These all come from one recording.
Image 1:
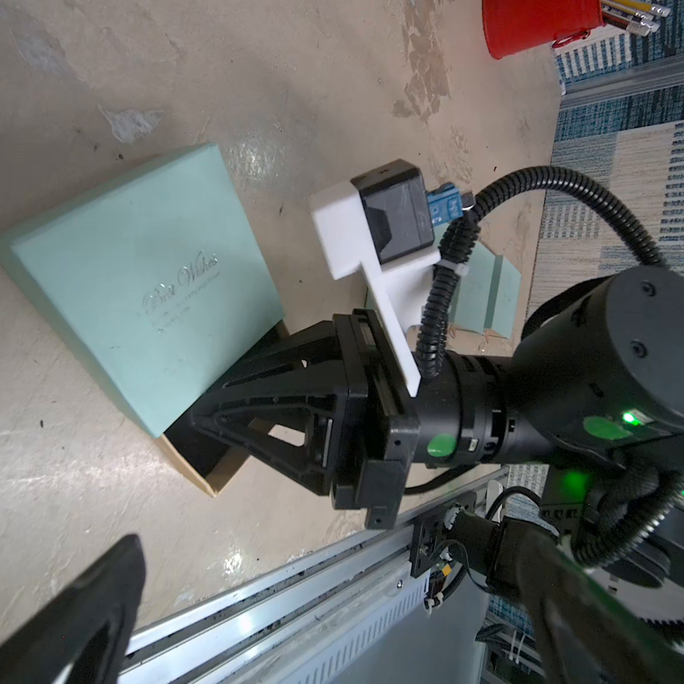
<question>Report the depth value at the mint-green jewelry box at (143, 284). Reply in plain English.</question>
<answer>149mm or so.</answer>
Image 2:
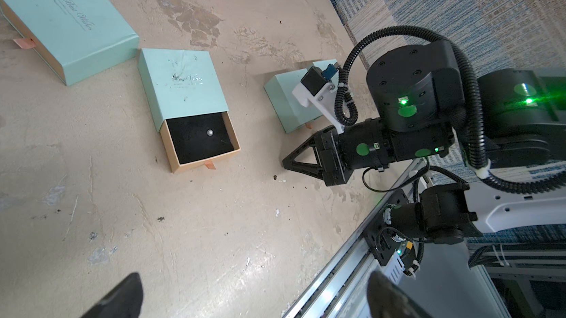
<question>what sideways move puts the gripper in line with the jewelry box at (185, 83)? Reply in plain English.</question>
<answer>Roughly 87mm left.</answer>
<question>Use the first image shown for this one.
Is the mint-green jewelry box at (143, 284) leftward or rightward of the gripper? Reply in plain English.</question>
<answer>I'd say left.</answer>
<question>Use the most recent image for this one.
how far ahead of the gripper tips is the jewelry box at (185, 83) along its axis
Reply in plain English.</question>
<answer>About 222mm.</answer>
